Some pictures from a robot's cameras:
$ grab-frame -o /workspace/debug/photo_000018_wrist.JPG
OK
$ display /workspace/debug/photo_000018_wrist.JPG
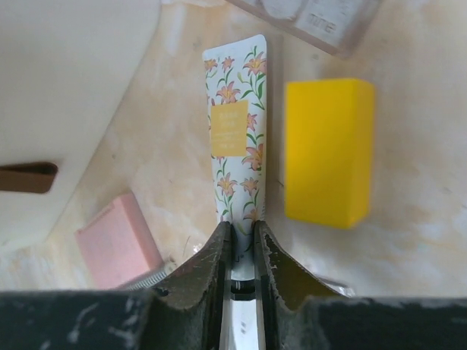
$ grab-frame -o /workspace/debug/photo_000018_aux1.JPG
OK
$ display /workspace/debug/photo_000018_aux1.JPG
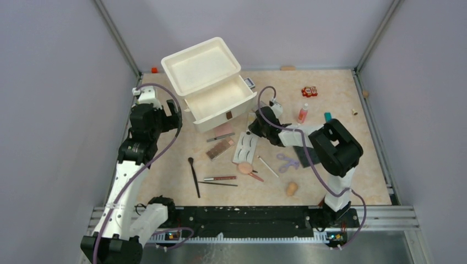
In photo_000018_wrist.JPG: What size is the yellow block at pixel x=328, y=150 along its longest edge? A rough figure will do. Roughly 5 cm.
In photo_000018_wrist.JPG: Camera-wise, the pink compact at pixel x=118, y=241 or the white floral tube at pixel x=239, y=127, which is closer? It looks like the white floral tube is nearer.
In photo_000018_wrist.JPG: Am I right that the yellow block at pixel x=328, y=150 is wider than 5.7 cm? nope
